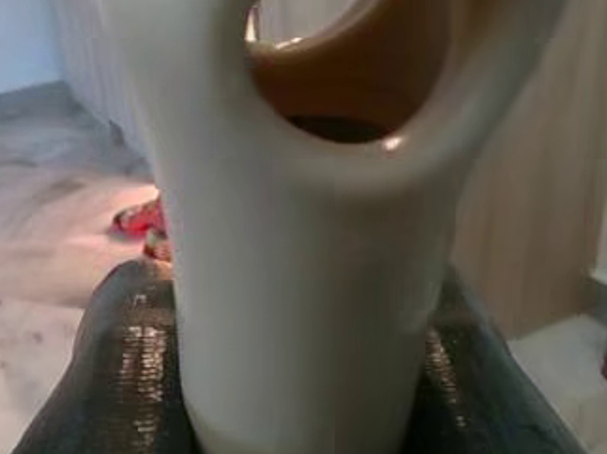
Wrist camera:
The camera's distance to the spot at <405, 453> comes out to 3 inches.
The z-distance from the camera to the spot at <437, 360> is 3 inches.
The spot at <398, 439> appears at a camera distance of 3 inches.
The distance of the spot at <437, 360> from the spot at <178, 390> is about 1 inch.
The estimated depth of the spot at <178, 390> from the camera is 3 inches.
